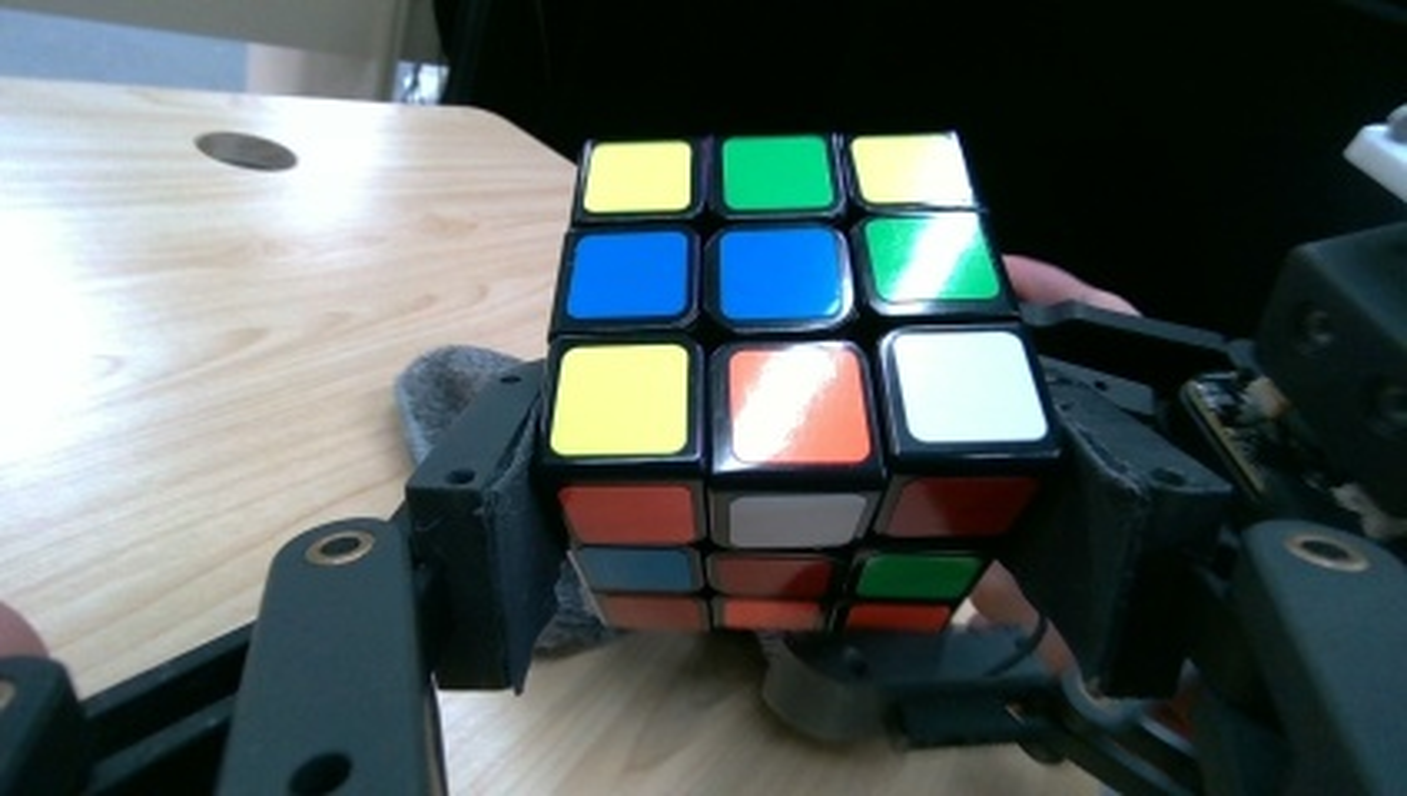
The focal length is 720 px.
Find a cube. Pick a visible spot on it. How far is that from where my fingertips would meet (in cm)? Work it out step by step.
Where the fingertips would meet: pixel (764, 445), depth ≈ 11.4 cm
Cube: pixel (794, 316), depth ≈ 8.8 cm
Ahead = object depth - fingertip depth = 8.8 - 11.4 = -2.6 cm
Right of the fingertips ≈ 0.2 cm
Down from the fingertips ≈ -1.7 cm
Distance = √(ahead² + right² + down²) = √((-2.6)² + 0.2² + (-1.7)²) = 3.1 cm
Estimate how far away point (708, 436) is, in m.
0.081
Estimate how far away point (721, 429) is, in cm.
8.2
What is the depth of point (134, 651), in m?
0.178
